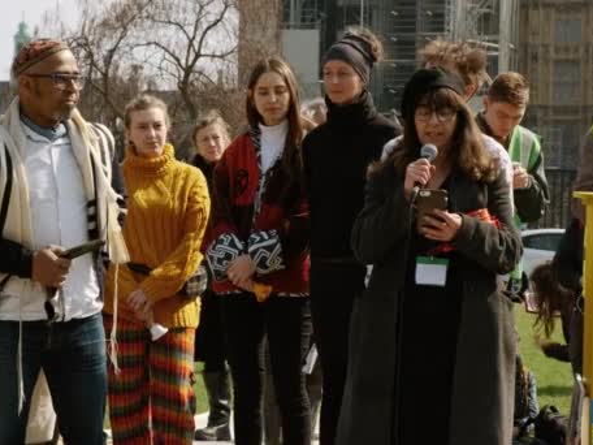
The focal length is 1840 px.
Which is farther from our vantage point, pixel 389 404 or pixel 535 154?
pixel 535 154

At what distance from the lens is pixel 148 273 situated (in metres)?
9.09

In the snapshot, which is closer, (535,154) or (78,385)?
(78,385)

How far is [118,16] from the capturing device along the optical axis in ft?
187

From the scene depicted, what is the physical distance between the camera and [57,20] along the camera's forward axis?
57.0 metres

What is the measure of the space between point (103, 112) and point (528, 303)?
46183 millimetres

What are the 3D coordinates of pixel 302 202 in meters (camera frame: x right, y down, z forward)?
(0.03, -0.10, 8.88)

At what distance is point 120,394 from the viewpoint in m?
9.07

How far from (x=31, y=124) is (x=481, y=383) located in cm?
202

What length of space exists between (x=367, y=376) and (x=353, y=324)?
0.24 meters

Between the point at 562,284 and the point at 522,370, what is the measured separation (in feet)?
4.33

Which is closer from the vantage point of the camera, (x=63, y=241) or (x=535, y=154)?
(x=63, y=241)

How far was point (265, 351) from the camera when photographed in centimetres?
960

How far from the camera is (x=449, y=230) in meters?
6.86

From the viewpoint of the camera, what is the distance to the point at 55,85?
715 centimetres

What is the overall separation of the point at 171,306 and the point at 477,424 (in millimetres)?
2478

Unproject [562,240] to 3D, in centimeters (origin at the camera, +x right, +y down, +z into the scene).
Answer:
(116, 8, 800)

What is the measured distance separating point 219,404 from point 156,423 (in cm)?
237

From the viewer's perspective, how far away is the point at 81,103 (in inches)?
2209

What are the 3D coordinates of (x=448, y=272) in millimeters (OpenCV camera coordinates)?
(579, 191, 7029)

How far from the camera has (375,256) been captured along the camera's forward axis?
7.01m
